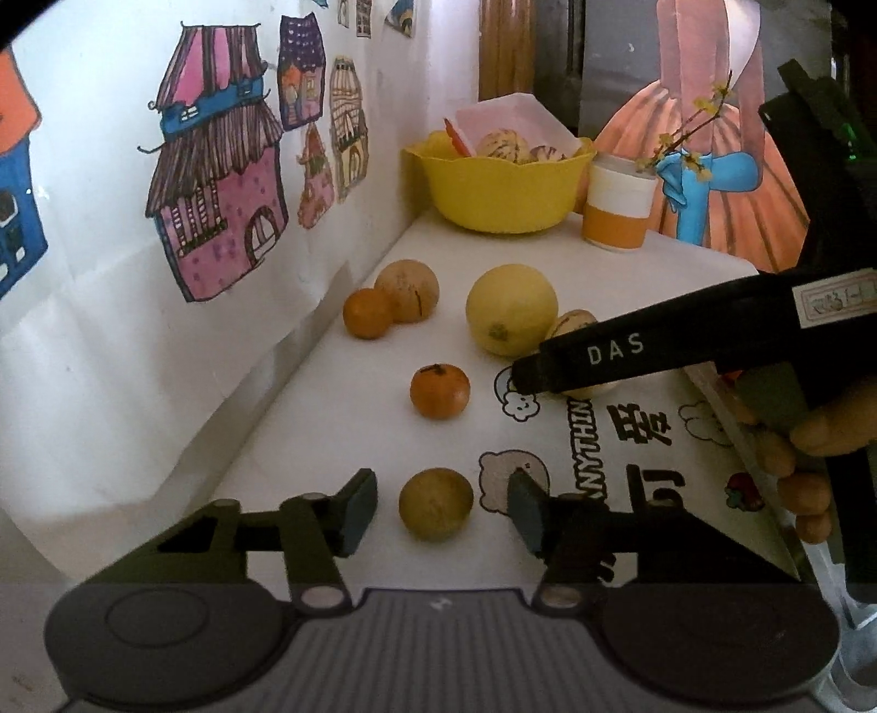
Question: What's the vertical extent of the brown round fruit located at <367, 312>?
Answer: ~2.8 cm.

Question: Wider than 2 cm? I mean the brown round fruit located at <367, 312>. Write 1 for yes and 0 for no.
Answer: 1

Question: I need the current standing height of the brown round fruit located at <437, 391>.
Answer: ~2.3 cm.

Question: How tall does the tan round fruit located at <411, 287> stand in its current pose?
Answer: ~3.5 cm.

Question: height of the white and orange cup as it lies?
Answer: ~9.9 cm.

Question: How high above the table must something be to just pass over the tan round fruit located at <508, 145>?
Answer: ~11.9 cm.

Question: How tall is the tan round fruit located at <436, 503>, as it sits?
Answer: ~2.3 cm.

